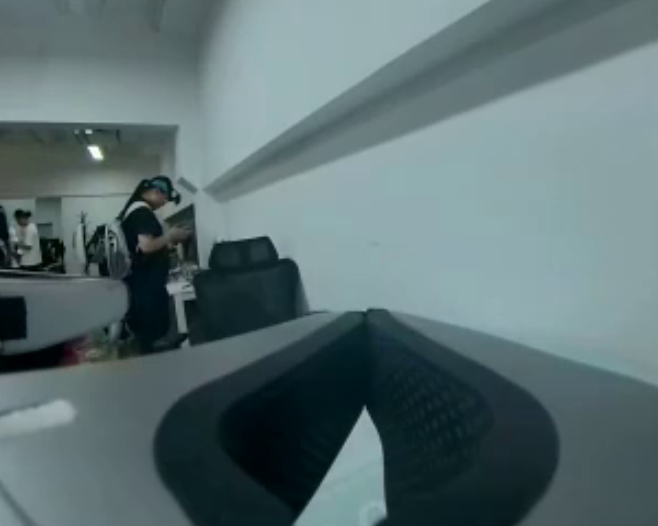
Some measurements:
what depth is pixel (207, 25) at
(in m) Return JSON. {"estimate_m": 2.41}
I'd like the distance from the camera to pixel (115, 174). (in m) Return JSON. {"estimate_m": 6.35}
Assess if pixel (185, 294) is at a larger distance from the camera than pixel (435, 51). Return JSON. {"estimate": true}
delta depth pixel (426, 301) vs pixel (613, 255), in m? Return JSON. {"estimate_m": 0.50}
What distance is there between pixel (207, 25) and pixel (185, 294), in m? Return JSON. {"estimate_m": 2.30}
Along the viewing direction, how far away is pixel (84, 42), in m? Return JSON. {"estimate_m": 2.33}
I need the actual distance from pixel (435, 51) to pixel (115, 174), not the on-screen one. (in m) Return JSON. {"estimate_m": 7.52}
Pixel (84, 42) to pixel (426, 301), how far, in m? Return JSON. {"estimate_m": 3.59}
